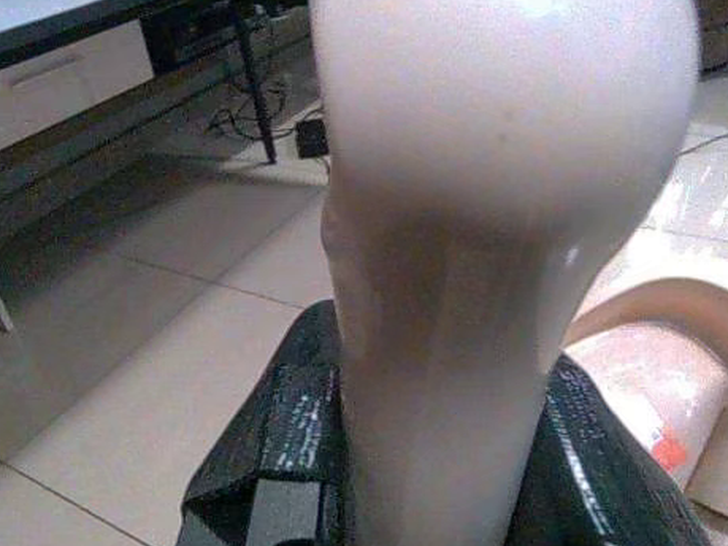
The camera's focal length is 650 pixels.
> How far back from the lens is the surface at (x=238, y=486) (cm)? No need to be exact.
6 cm
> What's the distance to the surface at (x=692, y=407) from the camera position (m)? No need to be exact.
0.58 m
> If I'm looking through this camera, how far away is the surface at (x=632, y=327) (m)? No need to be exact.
0.61 m
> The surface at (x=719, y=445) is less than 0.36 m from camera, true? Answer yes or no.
no
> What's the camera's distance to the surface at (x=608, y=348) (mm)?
613 mm
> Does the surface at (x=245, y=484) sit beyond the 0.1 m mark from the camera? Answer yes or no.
no
